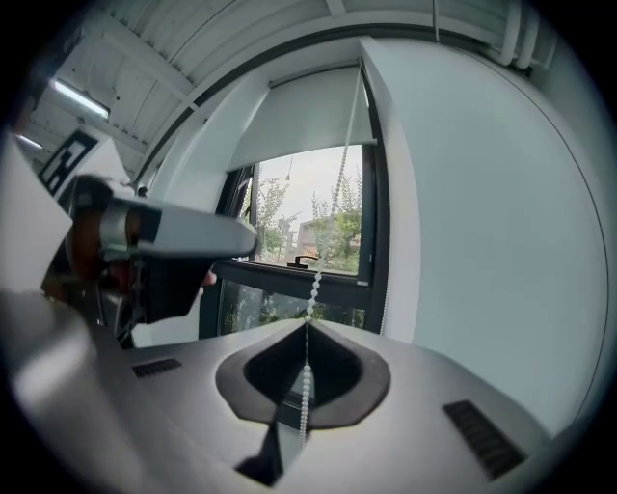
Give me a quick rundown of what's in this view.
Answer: It's a fisheye shot from a gripper looking toward a dark-framed window with a partly lowered shade and greenery outside. A beaded cord hangs down in front of the window to the gripper in the foreground. Another device with a black-and-white marker is at the left, and the ceiling is white with exposed beams and lights.
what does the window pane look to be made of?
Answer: It looks like clear glass.
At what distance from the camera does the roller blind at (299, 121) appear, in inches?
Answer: Somewhere near 23.1 inches.
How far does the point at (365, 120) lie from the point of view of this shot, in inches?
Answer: Roughly 18.5 inches from the viewpoint.
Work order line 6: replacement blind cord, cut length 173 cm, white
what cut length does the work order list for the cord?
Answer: The work order lists a cut length of 173 cm.
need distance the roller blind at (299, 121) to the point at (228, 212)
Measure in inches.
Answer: About 23.3 inches.
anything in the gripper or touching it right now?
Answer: Looks like the beaded cord
